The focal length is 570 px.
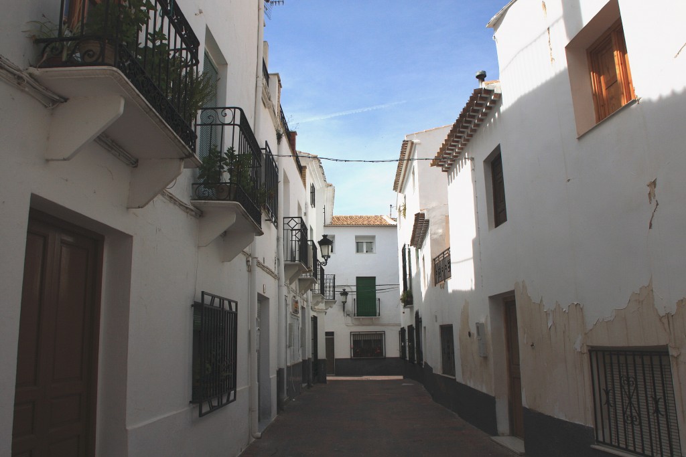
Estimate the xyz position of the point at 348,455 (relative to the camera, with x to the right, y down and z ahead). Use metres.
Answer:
(0.07, 3.36, 8.39)

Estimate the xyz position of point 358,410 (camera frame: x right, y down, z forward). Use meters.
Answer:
(0.38, 4.41, 13.73)

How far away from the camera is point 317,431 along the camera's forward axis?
10539mm

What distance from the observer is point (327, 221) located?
32.3m

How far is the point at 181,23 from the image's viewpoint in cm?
509

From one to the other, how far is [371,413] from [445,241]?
17.0ft

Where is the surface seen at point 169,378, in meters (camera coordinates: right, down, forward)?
(-1.69, 1.47, 5.56)

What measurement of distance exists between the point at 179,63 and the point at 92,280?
193cm

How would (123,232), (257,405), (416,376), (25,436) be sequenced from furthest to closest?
(416,376) > (257,405) > (123,232) > (25,436)

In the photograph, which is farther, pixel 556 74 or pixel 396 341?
pixel 396 341

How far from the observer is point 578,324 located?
6387 millimetres

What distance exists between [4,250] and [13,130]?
69cm

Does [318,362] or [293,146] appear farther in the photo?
[318,362]

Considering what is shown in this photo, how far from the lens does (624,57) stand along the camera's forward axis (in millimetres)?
5863

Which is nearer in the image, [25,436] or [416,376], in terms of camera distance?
[25,436]

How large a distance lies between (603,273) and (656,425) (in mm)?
1503

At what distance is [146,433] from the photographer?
192 inches

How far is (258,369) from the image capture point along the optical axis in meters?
11.1

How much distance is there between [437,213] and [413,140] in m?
4.60

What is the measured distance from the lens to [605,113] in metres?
6.23

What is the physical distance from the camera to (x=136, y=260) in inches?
191

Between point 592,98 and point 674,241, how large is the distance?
2.34 metres

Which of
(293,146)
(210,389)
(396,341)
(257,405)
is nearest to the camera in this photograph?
(210,389)
